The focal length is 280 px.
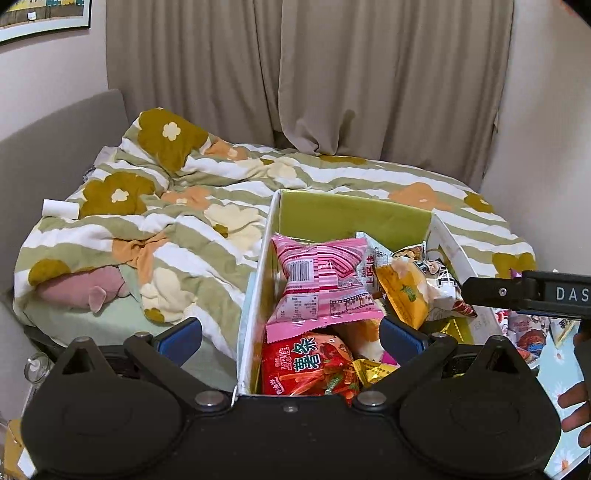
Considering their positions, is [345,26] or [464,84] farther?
[464,84]

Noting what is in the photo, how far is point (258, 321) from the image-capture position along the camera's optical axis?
0.719 feet

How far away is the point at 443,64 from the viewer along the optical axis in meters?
0.969

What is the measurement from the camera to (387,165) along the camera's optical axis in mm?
1235

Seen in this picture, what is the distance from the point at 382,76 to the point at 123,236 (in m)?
1.290

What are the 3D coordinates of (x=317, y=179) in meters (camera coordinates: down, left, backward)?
(-0.314, -0.111, -1.086)

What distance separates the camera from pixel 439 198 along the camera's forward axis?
1.030m

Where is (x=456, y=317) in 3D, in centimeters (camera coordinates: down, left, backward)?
(7.5, -20.4, -28.6)

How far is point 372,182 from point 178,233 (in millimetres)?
783

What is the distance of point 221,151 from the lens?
1.077 meters

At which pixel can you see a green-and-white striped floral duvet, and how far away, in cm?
(301, 174), 106.7 cm

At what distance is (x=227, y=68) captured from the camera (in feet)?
3.578

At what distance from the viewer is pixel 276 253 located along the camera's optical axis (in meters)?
0.296

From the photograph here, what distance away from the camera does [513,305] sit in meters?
0.109

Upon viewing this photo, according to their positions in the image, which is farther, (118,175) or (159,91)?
(159,91)

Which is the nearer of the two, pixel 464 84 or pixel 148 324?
pixel 148 324

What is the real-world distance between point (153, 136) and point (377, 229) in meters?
0.952

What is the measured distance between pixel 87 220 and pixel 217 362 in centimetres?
52.3
